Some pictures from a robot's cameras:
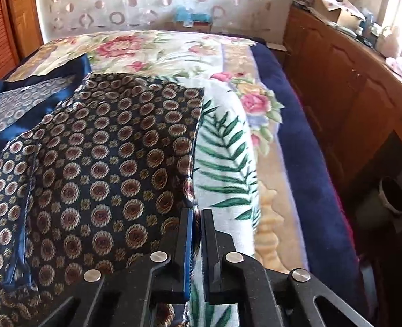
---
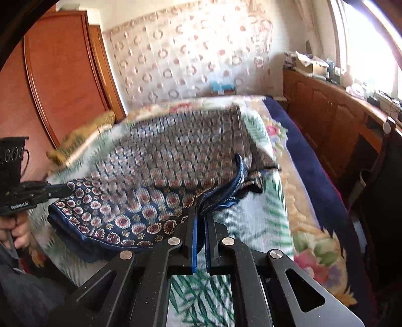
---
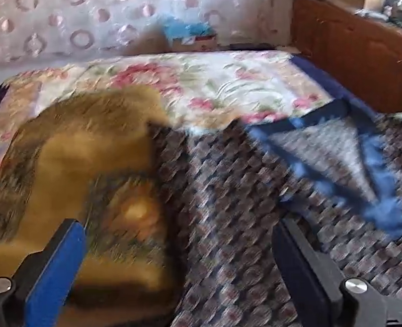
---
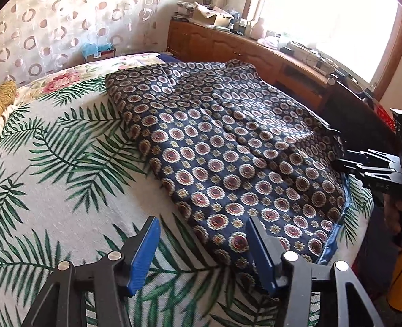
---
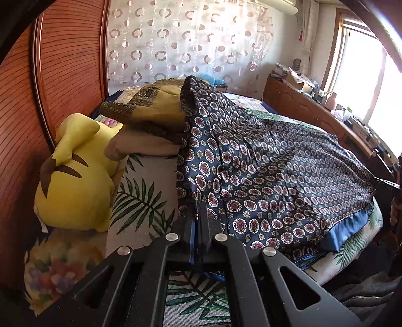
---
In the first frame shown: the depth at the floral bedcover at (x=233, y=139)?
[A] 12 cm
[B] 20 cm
[B] 20 cm
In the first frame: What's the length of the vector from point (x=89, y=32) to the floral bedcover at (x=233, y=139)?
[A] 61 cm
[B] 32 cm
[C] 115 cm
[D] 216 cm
[D] 216 cm
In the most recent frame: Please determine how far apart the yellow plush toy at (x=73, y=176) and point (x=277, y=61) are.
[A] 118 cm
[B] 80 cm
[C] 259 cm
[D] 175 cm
[C] 259 cm
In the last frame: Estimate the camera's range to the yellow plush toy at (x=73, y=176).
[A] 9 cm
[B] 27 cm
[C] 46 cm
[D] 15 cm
[B] 27 cm
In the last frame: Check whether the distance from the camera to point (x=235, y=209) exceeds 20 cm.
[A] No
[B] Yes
[A] No
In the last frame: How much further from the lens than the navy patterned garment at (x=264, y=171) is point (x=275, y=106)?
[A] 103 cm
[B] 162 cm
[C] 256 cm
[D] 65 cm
[B] 162 cm
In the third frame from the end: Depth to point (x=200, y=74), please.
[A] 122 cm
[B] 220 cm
[A] 122 cm
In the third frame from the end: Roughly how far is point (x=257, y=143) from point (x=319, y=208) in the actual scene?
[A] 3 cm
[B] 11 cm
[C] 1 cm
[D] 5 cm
[B] 11 cm
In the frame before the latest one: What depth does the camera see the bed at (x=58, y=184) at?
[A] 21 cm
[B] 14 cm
[B] 14 cm
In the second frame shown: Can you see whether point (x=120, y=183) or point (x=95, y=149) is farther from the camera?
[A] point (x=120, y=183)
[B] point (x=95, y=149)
[B] point (x=95, y=149)
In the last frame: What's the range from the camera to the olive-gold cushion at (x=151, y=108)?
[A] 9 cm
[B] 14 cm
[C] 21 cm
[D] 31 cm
[C] 21 cm
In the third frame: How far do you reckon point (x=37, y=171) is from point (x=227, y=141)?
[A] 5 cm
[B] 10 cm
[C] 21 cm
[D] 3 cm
[C] 21 cm
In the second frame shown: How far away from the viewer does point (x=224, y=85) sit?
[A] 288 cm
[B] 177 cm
[B] 177 cm
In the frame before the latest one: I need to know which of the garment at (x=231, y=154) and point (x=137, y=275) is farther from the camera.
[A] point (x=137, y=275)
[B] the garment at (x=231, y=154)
[B] the garment at (x=231, y=154)
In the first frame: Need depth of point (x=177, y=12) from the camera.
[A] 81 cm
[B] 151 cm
[B] 151 cm
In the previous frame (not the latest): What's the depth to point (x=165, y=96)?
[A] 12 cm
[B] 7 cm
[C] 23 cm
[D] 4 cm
[C] 23 cm
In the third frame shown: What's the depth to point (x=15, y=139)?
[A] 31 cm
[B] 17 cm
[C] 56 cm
[A] 31 cm
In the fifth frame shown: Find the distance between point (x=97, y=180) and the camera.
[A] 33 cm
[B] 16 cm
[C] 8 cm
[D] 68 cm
[A] 33 cm
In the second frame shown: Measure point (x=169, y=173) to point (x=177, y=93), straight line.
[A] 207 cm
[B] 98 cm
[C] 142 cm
[A] 207 cm
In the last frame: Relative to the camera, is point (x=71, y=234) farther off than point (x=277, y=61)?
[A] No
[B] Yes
[A] No
